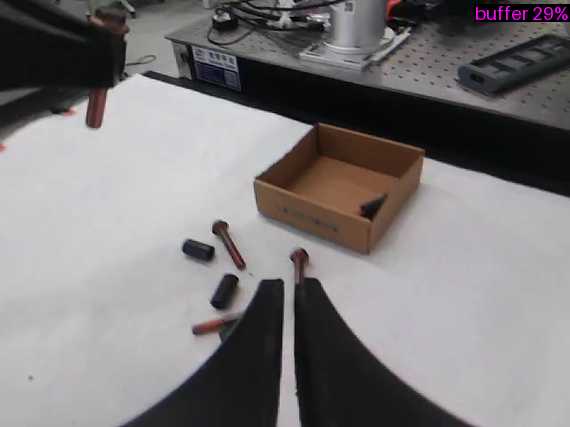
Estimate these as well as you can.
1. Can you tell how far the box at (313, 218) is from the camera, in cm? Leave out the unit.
47.0
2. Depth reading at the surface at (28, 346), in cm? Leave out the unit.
40.8
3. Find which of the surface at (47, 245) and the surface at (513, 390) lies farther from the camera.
surface at (47, 245)
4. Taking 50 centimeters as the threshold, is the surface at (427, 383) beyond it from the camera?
nope
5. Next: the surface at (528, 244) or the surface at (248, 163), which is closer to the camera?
surface at (528, 244)
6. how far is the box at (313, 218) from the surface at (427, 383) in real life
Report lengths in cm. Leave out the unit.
19.3
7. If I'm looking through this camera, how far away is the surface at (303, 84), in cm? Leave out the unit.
73.0
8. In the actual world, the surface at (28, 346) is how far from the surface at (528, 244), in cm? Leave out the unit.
49.8
